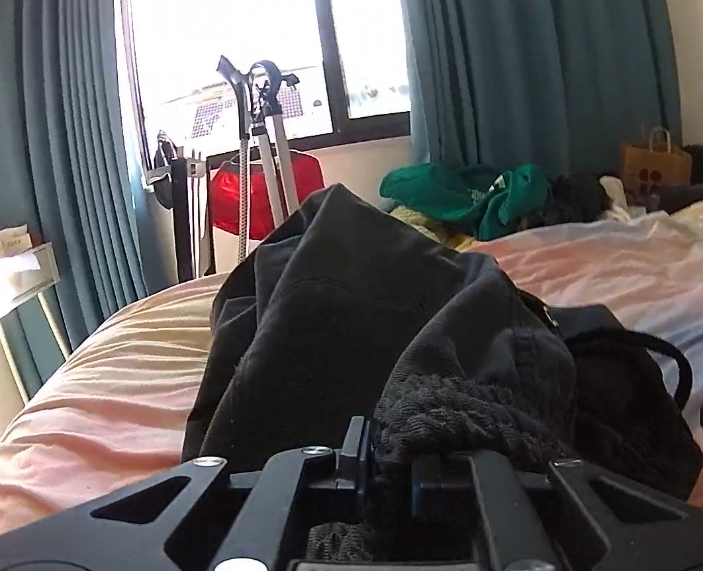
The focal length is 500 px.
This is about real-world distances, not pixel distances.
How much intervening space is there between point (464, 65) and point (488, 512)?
1.960m

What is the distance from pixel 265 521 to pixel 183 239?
3.853 ft

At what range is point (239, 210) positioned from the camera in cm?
147.9

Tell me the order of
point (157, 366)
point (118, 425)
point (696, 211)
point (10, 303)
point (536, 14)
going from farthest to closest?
point (536, 14) > point (10, 303) > point (696, 211) > point (157, 366) > point (118, 425)

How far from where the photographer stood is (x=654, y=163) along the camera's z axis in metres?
1.634

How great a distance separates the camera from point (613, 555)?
56mm

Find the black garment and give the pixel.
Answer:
(355, 331)

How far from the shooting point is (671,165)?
1595 mm

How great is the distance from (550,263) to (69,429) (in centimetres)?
66.7

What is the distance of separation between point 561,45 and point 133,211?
185.8cm

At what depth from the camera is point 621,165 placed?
176.5 centimetres

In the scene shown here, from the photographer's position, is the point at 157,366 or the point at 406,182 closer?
the point at 157,366

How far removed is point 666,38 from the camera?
1.739m

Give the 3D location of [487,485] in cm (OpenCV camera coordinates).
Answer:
(2.5, 3.7, 8.4)

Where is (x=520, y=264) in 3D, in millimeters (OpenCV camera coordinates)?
(251, -33, 709)

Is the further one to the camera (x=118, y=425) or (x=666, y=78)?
(x=666, y=78)

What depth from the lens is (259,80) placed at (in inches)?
49.79

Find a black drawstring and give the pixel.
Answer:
(684, 373)

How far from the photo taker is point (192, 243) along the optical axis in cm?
119.2
